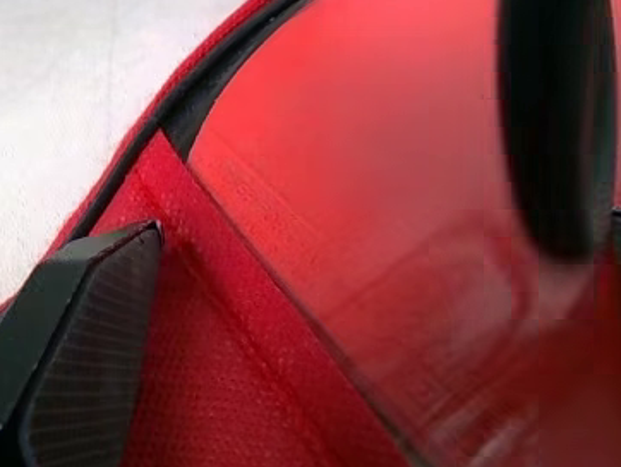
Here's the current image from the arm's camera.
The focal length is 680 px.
From the viewpoint of this photo, the point at (108, 175) is 4.8in away.
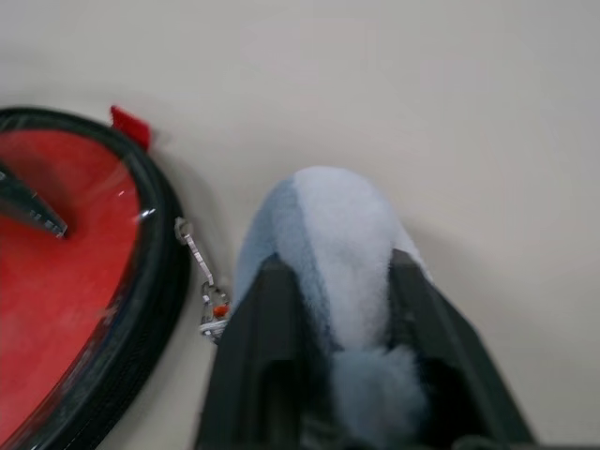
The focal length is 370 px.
From the viewpoint of this photo, the point at (124, 174) is 6.7in away.
